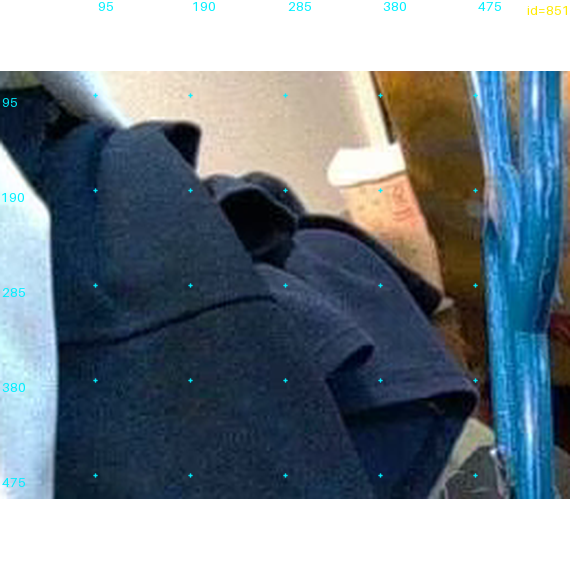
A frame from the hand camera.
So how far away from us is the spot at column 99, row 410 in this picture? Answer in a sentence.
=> The spot at column 99, row 410 lies at roughly 279 millimeters from the camera.
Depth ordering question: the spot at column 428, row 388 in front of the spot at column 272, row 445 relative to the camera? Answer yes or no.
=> no
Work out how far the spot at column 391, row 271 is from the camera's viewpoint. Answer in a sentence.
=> The depth of the spot at column 391, row 271 is 414 millimeters.
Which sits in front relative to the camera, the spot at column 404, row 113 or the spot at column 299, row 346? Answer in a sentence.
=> Of the spot at column 299, row 346 and the spot at column 404, row 113, the one nearer the lens is the spot at column 299, row 346.
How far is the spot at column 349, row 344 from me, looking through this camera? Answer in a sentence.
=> Measured from the camera, the spot at column 349, row 344 is 332 millimeters away.
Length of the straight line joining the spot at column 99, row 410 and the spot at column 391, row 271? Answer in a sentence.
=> The Euclidean distance from the spot at column 99, row 410 to the spot at column 391, row 271 measures 176 millimeters.
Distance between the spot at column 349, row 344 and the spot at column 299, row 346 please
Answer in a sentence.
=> Measured point to point, the spot at column 349, row 344 and the spot at column 299, row 346 are 22 millimeters apart.
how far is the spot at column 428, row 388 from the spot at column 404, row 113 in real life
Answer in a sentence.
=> Between the spot at column 404, row 113 and the spot at column 428, row 388, the distance is 147 millimeters.
